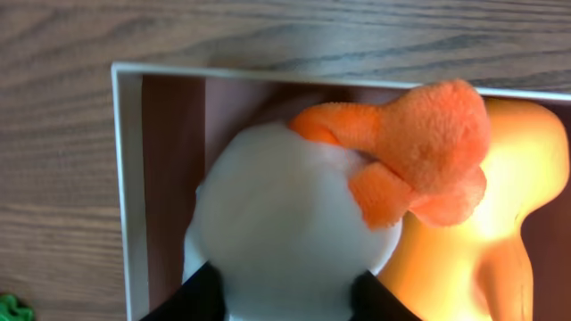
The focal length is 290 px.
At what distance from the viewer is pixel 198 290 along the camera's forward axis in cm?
6.7

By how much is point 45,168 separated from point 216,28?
14.0cm

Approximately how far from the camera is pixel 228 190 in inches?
3.52

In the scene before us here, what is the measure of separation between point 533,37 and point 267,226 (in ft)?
0.608

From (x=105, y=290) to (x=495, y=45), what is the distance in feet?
0.967

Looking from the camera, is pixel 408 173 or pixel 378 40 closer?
pixel 408 173

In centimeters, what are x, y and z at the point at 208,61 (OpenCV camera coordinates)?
(-4.5, -5.8, 16.6)

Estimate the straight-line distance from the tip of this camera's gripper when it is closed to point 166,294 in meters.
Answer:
0.068

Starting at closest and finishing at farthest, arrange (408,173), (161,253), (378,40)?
(408,173) < (161,253) < (378,40)

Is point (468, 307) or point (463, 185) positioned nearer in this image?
point (463, 185)

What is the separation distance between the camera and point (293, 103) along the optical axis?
0.170 m

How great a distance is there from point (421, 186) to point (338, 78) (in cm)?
10.2

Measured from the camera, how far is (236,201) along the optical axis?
87 millimetres

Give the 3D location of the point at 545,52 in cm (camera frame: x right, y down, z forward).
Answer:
(14.6, -6.2, 16.2)

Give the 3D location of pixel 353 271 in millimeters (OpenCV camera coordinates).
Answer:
(18, 30, 79)

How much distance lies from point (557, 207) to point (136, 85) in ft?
0.626

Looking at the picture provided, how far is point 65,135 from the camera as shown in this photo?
17.7 cm

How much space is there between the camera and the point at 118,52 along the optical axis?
165 mm

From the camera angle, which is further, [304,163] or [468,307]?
[468,307]

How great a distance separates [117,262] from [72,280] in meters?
0.037

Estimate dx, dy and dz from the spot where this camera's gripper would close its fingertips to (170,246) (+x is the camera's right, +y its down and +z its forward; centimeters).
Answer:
(-5.1, 0.4, 3.4)

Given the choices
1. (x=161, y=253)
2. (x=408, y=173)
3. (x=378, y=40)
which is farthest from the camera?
(x=378, y=40)

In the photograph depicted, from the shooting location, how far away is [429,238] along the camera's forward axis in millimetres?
136

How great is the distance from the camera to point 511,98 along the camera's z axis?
0.122 metres

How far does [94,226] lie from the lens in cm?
19.1

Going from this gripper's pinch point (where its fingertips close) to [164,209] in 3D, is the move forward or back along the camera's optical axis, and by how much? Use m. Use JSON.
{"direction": "forward", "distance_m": 0.025}

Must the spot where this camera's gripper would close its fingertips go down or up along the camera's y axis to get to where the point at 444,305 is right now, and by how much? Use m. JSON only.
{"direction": "down", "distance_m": 0.033}
